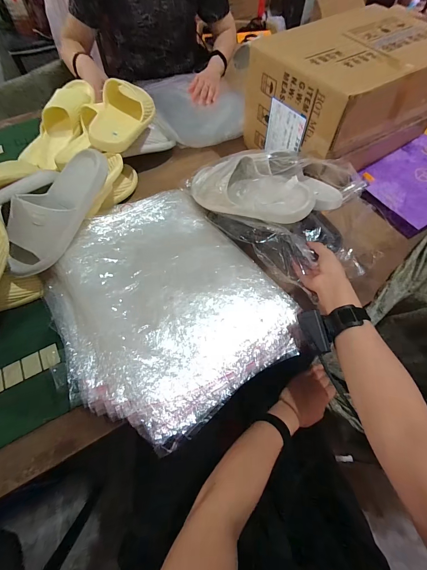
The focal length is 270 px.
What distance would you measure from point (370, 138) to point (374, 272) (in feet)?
0.93

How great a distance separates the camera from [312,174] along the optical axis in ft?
1.90

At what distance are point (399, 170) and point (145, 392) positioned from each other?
754 millimetres

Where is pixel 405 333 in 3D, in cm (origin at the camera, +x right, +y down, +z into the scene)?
(42.2, 10.8, 58.5)

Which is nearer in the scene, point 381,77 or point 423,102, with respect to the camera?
point 381,77

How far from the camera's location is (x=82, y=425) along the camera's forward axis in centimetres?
41.7

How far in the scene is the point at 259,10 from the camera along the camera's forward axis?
1.83 metres

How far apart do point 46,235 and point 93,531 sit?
2.993 ft

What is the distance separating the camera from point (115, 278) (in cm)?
46.5

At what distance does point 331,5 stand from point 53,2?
1.51 metres

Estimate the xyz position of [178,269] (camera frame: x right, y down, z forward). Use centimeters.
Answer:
(-6.6, -3.0, 50.2)

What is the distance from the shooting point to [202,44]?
93.4 centimetres

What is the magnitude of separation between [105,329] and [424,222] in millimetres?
687

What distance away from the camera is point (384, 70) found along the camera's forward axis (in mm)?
488

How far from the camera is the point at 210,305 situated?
18.32 inches

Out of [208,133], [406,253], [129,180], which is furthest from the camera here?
[208,133]

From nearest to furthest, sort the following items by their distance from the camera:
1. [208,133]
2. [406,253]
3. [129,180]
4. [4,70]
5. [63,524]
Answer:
[406,253], [129,180], [208,133], [63,524], [4,70]

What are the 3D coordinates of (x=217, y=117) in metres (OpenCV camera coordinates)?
(0.009, -0.465, 0.736)

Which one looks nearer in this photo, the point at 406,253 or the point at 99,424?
the point at 99,424

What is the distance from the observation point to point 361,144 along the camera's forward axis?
21.98 inches

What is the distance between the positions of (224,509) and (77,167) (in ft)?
1.90

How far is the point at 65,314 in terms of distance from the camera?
46.1 cm
